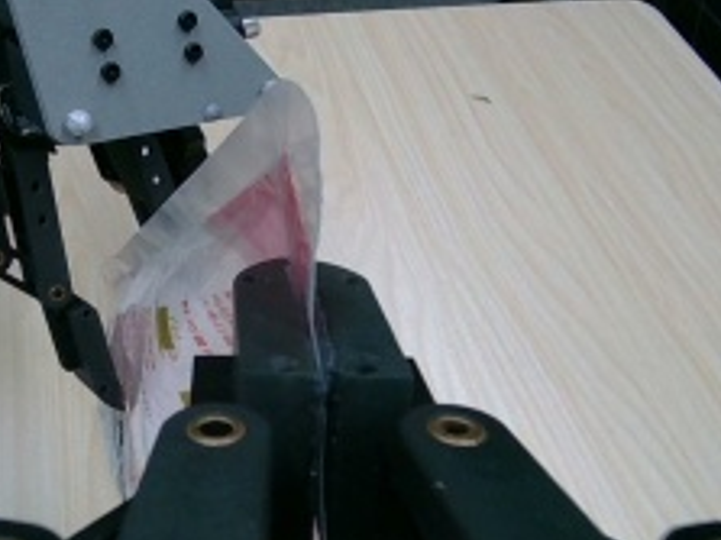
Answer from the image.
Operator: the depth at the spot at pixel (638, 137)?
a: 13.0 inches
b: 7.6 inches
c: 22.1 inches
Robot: c
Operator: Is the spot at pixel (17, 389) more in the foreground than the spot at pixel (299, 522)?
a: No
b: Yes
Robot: a
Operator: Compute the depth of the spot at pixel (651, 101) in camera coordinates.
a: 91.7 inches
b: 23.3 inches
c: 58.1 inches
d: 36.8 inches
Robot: b
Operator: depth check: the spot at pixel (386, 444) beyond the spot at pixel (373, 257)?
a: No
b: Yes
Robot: a
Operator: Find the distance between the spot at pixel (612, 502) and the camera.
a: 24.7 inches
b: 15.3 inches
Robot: b
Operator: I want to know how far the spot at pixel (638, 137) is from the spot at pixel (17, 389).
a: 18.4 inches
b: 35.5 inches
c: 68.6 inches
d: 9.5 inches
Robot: a
